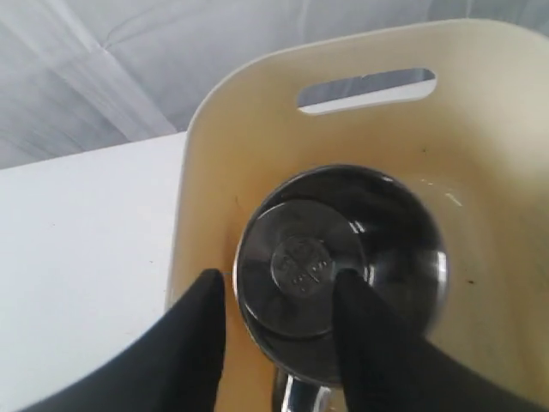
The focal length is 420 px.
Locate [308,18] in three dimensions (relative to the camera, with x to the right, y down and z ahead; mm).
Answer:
(31, -148, 372)

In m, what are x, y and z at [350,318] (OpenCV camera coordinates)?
(0.017, 0.030, 0.096)

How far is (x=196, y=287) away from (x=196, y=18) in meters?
0.316

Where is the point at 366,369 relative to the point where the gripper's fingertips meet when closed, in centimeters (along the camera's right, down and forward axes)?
(1.7, 0.4, -3.6)

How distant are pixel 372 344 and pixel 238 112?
164mm

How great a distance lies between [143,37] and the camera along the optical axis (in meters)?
0.380

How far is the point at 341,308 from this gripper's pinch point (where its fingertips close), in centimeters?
2.2

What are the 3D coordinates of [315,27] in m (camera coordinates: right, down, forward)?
(0.038, -0.143, 0.382)

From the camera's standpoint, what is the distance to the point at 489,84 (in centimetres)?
21.9

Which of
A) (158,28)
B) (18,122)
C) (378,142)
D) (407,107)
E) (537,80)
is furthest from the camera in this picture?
(18,122)

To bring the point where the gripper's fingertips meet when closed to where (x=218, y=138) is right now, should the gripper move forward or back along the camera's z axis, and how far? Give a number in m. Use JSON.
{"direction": "forward", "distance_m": 0.097}

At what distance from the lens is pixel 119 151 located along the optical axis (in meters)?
0.401

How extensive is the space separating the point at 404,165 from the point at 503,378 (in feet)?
0.479

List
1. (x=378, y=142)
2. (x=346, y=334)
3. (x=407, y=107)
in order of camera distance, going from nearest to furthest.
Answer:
(x=346, y=334) < (x=407, y=107) < (x=378, y=142)

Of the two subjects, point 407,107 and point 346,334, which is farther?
point 407,107

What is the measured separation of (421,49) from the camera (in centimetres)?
20.9

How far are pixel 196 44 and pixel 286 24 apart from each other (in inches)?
3.33

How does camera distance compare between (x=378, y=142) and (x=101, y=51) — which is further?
(x=101, y=51)

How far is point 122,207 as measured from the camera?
37.5cm

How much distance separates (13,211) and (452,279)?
1.257ft

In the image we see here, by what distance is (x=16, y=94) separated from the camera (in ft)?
1.431

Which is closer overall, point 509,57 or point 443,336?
point 509,57

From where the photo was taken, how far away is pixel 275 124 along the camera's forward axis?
25.1 centimetres

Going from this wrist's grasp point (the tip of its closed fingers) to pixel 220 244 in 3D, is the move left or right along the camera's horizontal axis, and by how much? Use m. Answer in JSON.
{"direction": "left", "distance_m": 0.028}

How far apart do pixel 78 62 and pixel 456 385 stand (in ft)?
1.398

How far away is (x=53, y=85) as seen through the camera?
1.404ft

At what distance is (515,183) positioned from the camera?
250mm
